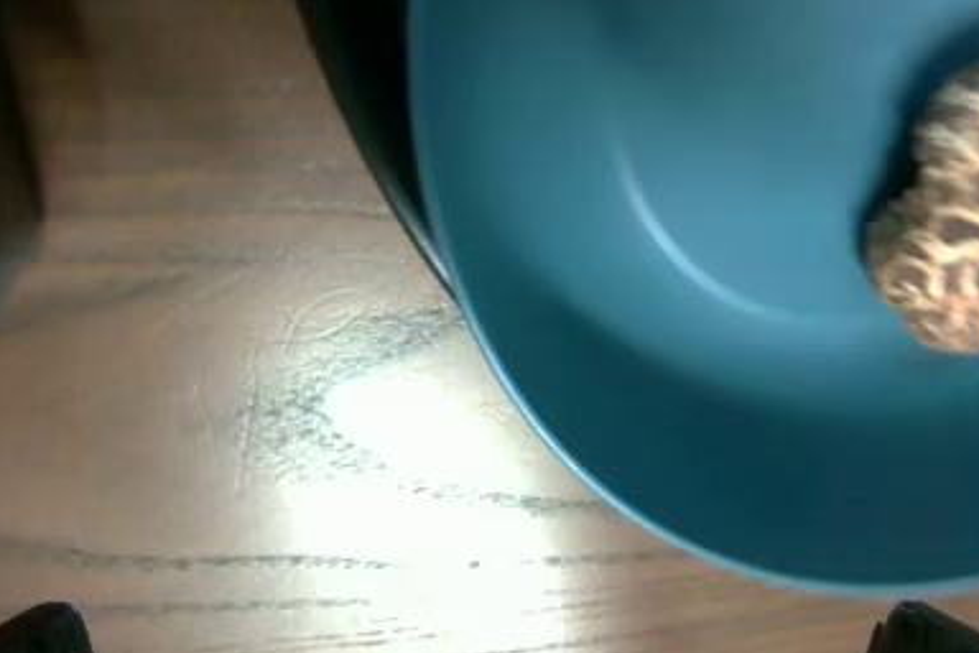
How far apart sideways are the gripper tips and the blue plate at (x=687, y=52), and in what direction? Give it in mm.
The side-to-side move that centers the gripper on the blue plate at (x=687, y=52) is 42 mm to the right.

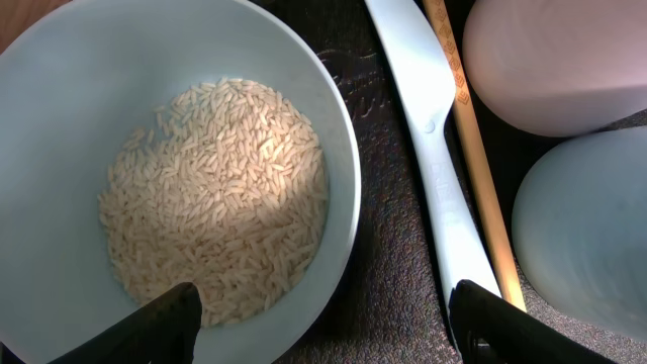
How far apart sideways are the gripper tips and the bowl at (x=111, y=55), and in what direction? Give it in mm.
The side-to-side move that centers the gripper on the bowl at (x=111, y=55) is 75 mm to the left.

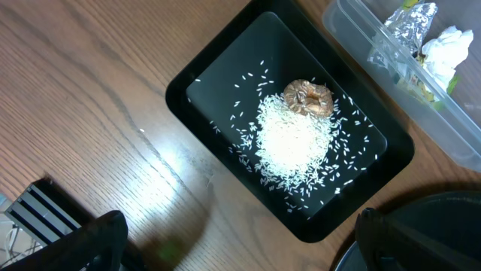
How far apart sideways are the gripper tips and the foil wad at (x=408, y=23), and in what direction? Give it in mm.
The side-to-side move that centers the gripper on the foil wad at (x=408, y=23) is 199 mm to the right.

